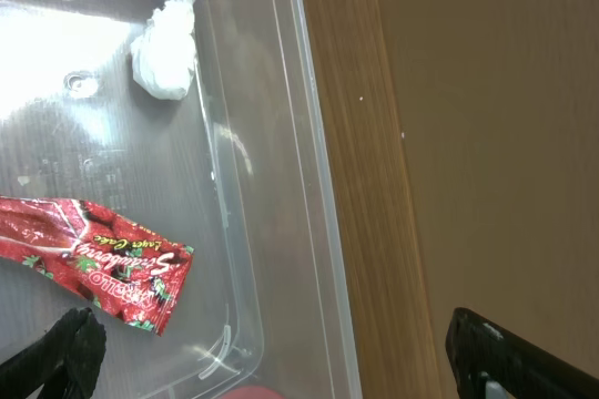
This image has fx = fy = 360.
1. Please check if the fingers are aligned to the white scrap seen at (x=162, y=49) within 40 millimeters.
Nope.
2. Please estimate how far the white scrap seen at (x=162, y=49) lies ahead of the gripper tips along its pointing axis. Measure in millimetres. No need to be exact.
174
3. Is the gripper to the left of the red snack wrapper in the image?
Nope.
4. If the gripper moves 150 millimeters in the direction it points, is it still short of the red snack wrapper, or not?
Nope.
